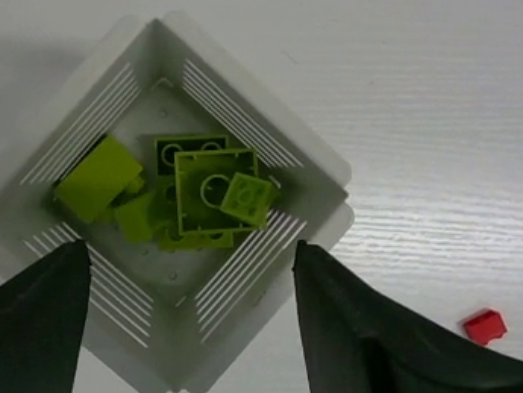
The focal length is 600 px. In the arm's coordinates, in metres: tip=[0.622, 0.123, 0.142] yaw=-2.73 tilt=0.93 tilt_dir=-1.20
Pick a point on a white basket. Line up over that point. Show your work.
White basket: pixel (178, 295)
Spot straight below the gripper: (185, 240)
Offset right in the picture ≈ -0.003 m
Offset up in the picture ≈ -0.024 m
Picture right, in the arm's axes = (cos(yaw), sin(yaw)) = (cos(-2.73), sin(-2.73)) = (-0.916, -0.400)
Picture up, in the arm's axes = (-sin(yaw), cos(yaw)) = (0.400, -0.916)
Move = offset right * picture right + offset up * picture up = -0.003 * (-0.916, -0.400) + (-0.024) * (0.400, -0.916) = (-0.007, 0.023) m
New position = tip + move = (0.622, 0.123) + (-0.007, 0.023) = (0.615, 0.146) m
Distance to move = sqrt((-0.007)^2 + 0.023^2) = 0.024 m
Already lined up (within 0.02 m)? 0.024 >= 0.02, so no
